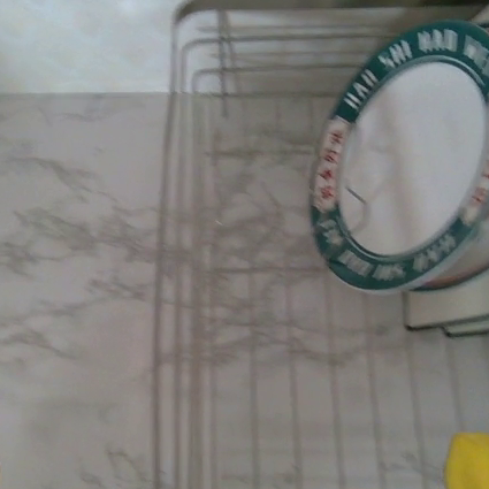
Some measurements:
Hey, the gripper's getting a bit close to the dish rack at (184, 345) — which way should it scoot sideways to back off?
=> right
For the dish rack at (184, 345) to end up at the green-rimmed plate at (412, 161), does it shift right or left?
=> right
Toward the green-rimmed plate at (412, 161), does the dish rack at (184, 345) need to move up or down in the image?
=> up
